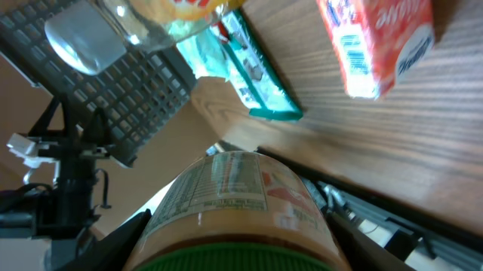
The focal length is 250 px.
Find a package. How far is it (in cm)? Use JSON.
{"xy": [379, 29], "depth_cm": 11.7}
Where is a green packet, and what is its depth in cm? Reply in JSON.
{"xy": [269, 102], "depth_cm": 36.8}
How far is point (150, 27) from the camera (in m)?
0.129
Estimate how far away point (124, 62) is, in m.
0.557
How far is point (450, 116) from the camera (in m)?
0.173
